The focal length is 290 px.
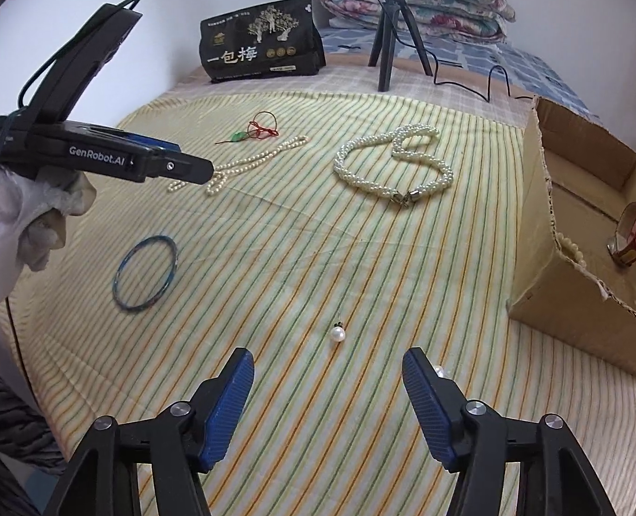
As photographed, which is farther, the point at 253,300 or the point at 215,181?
the point at 215,181

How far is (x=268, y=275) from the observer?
0.591 feet

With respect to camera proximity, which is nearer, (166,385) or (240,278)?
(166,385)

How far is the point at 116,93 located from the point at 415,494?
719 millimetres

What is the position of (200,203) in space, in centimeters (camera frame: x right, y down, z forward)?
(-10.4, -4.9, 23.4)

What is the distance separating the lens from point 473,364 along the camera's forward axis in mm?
130

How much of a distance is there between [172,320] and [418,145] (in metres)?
0.260

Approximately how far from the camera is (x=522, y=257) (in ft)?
0.482

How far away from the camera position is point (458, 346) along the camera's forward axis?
0.451 ft

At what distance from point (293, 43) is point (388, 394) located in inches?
20.24

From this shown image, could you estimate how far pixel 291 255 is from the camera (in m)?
0.187

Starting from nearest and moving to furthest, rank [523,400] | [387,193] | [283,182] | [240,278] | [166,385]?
[523,400] < [166,385] < [240,278] < [387,193] < [283,182]

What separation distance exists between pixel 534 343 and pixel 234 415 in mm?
165

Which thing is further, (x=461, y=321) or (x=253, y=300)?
(x=253, y=300)

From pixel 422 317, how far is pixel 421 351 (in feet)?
0.180

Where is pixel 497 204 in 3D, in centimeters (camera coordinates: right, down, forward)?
(14.4, -4.6, 19.6)

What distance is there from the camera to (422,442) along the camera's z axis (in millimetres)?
111

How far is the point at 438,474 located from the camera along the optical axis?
9.9 cm

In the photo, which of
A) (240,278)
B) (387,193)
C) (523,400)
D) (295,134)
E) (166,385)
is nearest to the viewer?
(523,400)

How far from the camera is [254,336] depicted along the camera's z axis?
15.7 centimetres

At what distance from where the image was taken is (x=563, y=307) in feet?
0.352

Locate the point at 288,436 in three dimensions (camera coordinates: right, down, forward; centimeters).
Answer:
(-1.5, 8.9, 12.2)

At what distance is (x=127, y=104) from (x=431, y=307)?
0.657m
